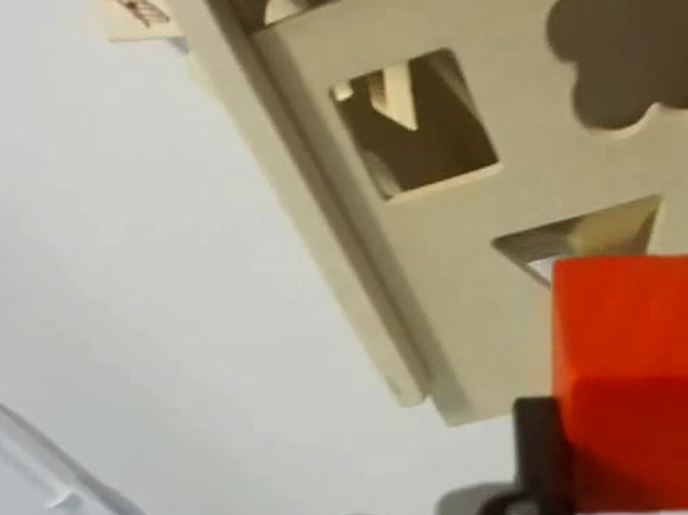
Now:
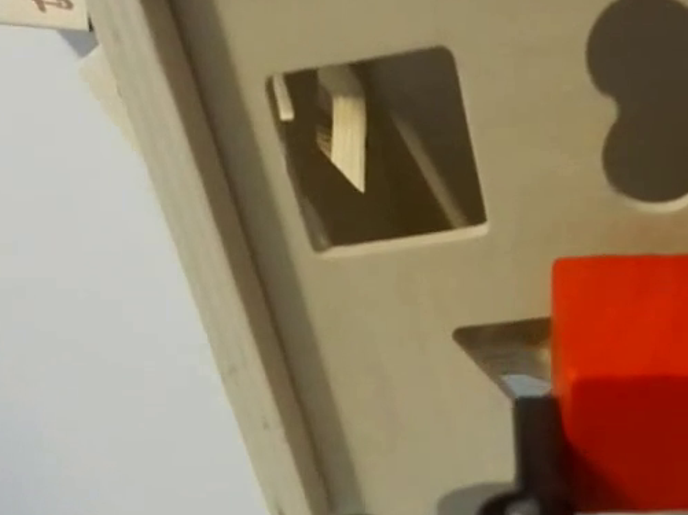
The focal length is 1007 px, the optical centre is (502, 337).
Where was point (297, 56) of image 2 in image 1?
[347, 70]
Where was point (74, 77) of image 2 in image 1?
[182, 72]
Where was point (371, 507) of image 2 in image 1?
[460, 380]
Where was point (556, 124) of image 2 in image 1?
[535, 88]
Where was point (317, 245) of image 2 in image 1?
[385, 194]
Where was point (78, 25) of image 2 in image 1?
[177, 33]
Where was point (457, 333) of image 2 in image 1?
[496, 242]
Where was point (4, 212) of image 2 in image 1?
[145, 180]
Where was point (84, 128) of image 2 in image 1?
[193, 105]
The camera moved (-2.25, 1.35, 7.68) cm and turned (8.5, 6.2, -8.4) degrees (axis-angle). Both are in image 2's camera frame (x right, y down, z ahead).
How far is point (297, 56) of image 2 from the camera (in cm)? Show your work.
In image 1: (347, 70)
Lens distortion: small
Without the rotation = (347, 70) rotated by (-8.5, -6.2, 8.4) degrees = (270, 193)
Shift in y = 193 - 56 = 137 px
Pixels from centre = 193 - 337 = -144 px
Depth = (focal length * move down - pixels from centre * move ahead) / shift = (1007 * 1.35 - (-144) * 7.68) / 137 = (1359.45 - (-1105.92)) / 137 = 2465.37 / 137 = 18.0 cm
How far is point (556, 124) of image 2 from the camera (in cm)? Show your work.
In image 1: (535, 88)
Lens distortion: small
Without the rotation = (535, 88) rotated by (-8.5, -6.2, 8.4) degrees = (451, 241)
Shift in y = 241 - 124 = 117 px
Pixels from centre = 241 - 337 = -96 px
Depth = (focal length * move down - pixels from centre * move ahead) / shift = (1007 * 1.35 - (-96) * 7.68) / 117 = (1359.45 - (-737.28)) / 117 = 2096.73 / 117 = 17.9 cm
